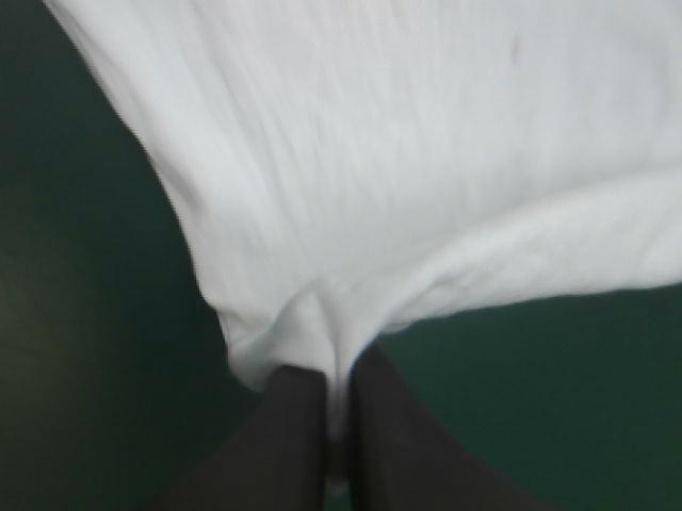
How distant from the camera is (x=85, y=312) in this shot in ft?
0.602

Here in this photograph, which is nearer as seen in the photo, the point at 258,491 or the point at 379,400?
the point at 258,491

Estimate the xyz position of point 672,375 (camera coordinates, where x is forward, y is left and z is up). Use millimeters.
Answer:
(225, -142, -62)

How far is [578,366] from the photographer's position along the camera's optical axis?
21.8cm

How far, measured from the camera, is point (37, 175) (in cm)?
17.6

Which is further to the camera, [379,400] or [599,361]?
[599,361]

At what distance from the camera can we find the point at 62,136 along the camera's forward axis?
17.6 centimetres

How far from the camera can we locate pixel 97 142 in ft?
0.583

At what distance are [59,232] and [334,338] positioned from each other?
115 mm

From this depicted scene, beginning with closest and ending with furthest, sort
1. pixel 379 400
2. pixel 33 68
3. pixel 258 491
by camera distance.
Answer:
pixel 258 491 < pixel 379 400 < pixel 33 68

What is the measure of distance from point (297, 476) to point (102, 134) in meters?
0.148

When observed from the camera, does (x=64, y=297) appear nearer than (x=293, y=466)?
No

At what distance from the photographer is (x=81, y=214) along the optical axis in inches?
7.08

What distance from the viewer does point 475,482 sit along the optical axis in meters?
0.064

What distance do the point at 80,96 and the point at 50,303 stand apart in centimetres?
7.1

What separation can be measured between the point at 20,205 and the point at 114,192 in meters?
0.030

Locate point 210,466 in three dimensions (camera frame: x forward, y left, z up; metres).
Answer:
(0.068, 0.016, -0.030)

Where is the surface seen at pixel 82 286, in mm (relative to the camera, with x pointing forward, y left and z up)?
(183, 87, -20)

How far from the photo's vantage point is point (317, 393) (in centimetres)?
8.9

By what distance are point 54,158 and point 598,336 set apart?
21.6 cm

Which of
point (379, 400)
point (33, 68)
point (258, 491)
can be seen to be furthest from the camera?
point (33, 68)

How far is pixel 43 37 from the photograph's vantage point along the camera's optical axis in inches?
6.77
